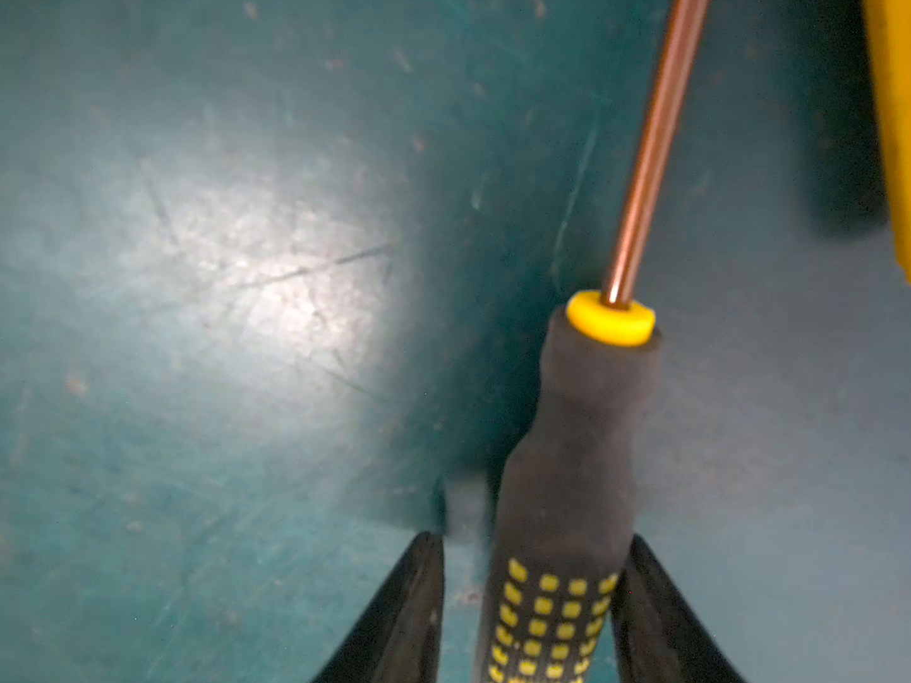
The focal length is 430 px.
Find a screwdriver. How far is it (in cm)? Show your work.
Position in the image: (565, 505)
Edges: (550, 319), (660, 336)
Apparent span = sqrt((660 - 550)**2 + (336 - 319)**2) = 111 px
Real span ~ 1.9 cm
Depth = focal length * real span / apparent span = 430 * 1.9 / 111 = 7.4 cm
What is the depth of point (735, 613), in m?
0.130
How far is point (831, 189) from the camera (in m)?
0.080
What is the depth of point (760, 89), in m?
0.072
